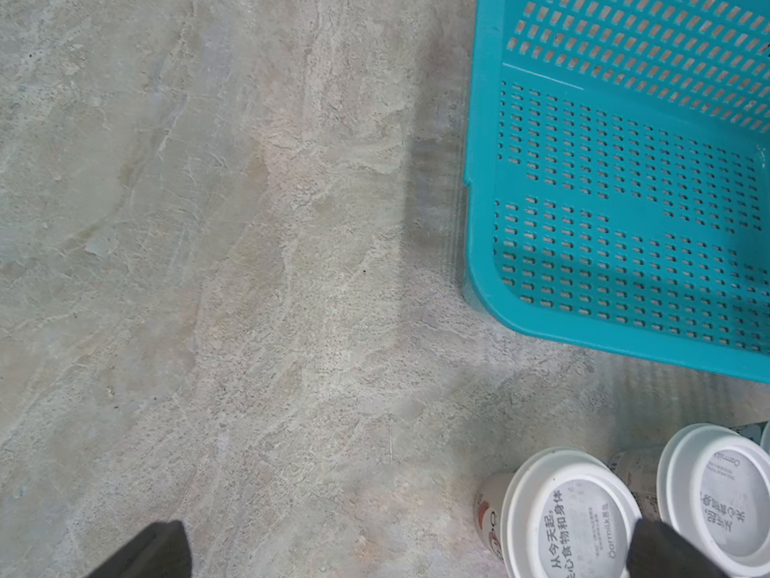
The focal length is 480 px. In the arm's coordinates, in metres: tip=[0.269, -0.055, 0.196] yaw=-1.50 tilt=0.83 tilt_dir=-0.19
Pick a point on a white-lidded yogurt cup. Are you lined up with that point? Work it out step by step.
White-lidded yogurt cup: at (554, 514)
Where the gripper would land if it went straight down: (322, 474)
Offset right in the image: about 0.103 m
Offset up in the image: about -0.015 m
Image right, in the arm's axes = (cos(yaw), sin(yaw)) = (cos(-1.50), sin(-1.50)) = (0.071, -0.997)
Image up, in the arm's axes = (-sin(yaw), cos(yaw)) = (0.997, 0.071)
Move = offset right * image right + offset up * image up = 0.103 * (0.071, -0.997) + (-0.015) * (0.997, 0.071) = (-0.008, -0.104) m
New position = tip + move = (0.269, -0.055) + (-0.008, -0.104) = (0.261, -0.159) m
Distance to move = sqrt((-0.008)^2 + (-0.104)^2) = 0.104 m
Lined up (within 0.02 m)? 0.104 >= 0.02, so no
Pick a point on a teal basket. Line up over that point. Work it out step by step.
Teal basket: at (696, 115)
Where the gripper would land if it went straight down: (322, 474)
Offset right in the image: about 0.296 m
Offset up in the image: about 0.258 m
Image right, in the arm's axes = (cos(yaw), sin(yaw)) = (cos(-1.50), sin(-1.50)) = (0.071, -0.997)
Image up, in the arm's axes = (-sin(yaw), cos(yaw)) = (0.997, 0.071)
Move = offset right * image right + offset up * image up = 0.296 * (0.071, -0.997) + 0.258 * (0.997, 0.071) = (0.278, -0.277) m
New position = tip + move = (0.269, -0.055) + (0.278, -0.277) = (0.547, -0.332) m
Distance to move = sqrt(0.278^2 + (-0.277)^2) = 0.392 m
Lined up before moving (within 0.02 m)? 0.392 >= 0.02, so no
